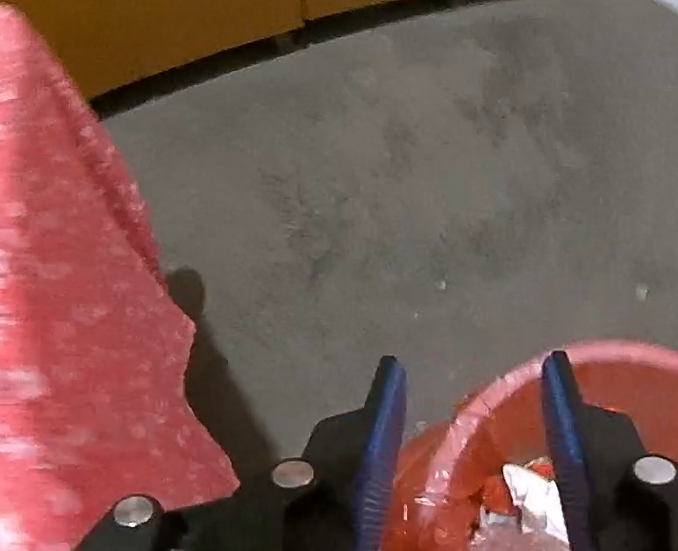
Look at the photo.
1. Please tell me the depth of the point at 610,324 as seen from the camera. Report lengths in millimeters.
Around 662 millimeters.
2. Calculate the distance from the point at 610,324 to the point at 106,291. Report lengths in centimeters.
Around 61.4 centimeters.
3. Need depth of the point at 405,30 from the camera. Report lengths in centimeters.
Around 120.6 centimeters.
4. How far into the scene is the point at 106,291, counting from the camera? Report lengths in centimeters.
Around 33.7 centimeters.
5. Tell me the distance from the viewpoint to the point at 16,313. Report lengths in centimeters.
Around 16.1 centimeters.
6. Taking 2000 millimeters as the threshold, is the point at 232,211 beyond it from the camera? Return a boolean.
False
